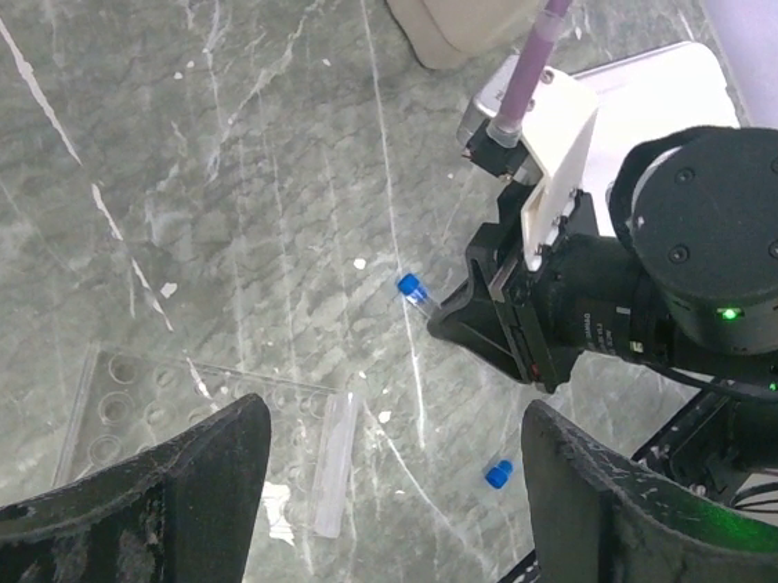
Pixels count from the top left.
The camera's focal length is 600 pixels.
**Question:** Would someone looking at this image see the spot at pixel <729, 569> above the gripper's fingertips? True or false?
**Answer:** False.

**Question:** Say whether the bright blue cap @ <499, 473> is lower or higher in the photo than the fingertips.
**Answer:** Lower.

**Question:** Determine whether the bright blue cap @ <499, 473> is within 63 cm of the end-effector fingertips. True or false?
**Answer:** True.

